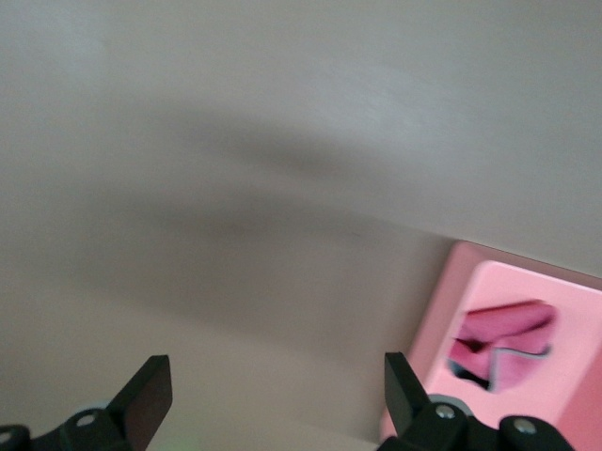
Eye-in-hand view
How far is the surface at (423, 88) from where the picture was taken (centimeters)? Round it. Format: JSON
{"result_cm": 41}

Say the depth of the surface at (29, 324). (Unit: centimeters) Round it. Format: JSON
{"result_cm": 55}

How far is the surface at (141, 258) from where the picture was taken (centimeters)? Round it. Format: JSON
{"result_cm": 50}

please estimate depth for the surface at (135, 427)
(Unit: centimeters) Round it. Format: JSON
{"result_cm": 12}

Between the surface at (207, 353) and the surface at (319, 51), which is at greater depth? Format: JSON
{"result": "surface at (207, 353)"}

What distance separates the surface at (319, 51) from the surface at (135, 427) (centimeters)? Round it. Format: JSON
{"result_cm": 41}

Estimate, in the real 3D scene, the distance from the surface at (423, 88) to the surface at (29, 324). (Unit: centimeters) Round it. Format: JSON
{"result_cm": 65}

